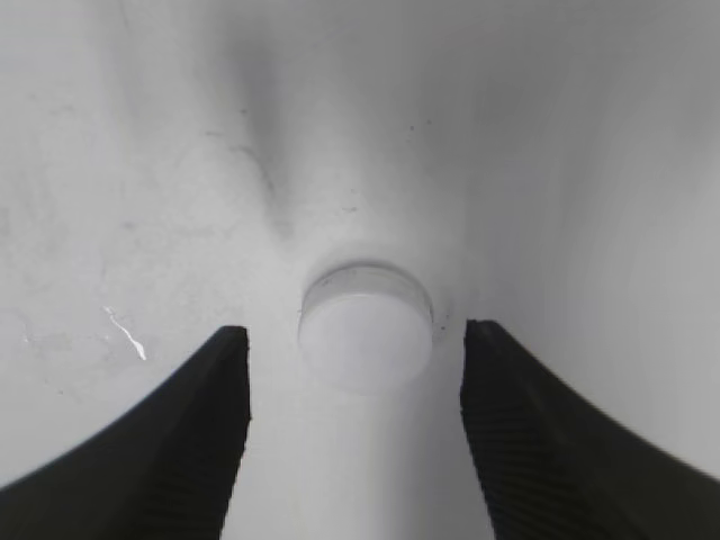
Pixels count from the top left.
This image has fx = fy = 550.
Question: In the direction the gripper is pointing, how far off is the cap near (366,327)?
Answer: 0.032 meters

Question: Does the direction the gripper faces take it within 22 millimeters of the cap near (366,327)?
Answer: yes

